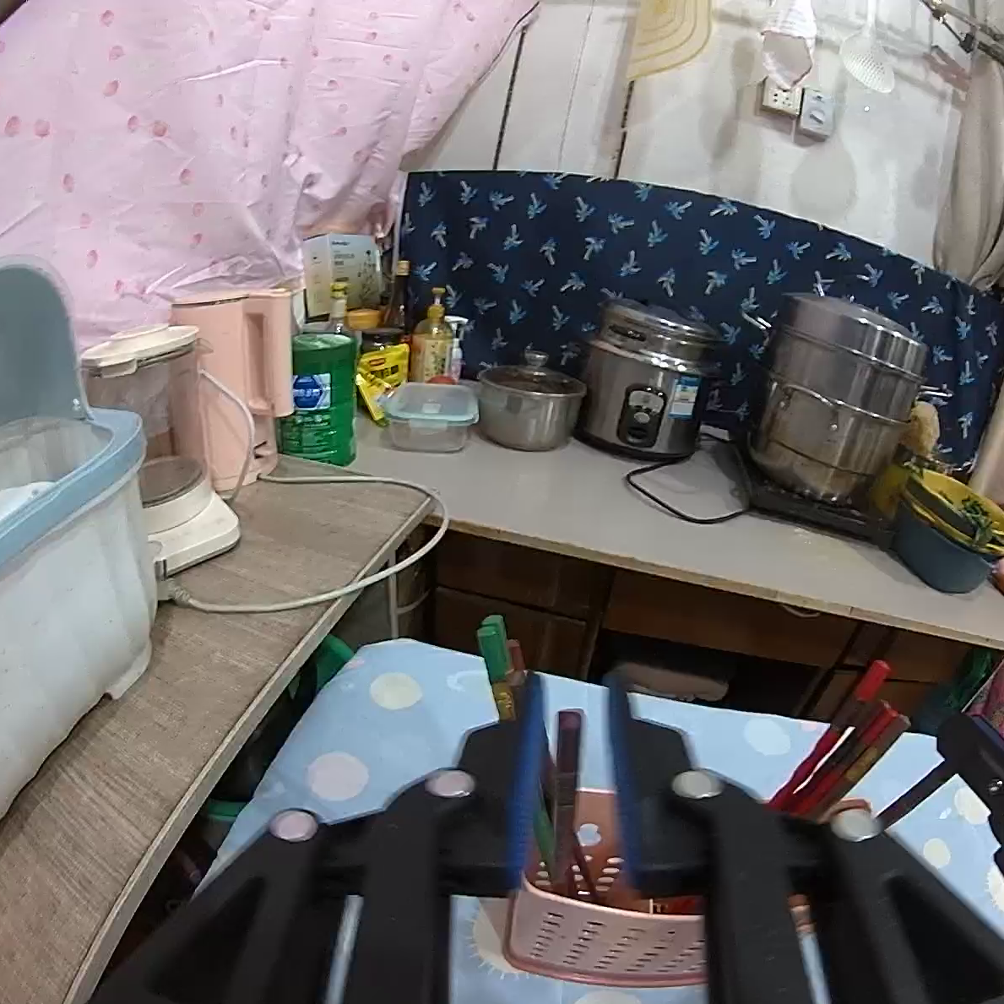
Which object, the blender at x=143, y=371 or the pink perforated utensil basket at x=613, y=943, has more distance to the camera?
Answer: The blender.
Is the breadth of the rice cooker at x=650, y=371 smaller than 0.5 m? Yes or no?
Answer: Yes.
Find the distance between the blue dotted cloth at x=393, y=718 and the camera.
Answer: 40.8 cm.
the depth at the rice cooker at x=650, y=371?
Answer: 81.9 cm.
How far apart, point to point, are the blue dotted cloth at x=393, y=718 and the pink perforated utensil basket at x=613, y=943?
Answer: 27.5 cm.
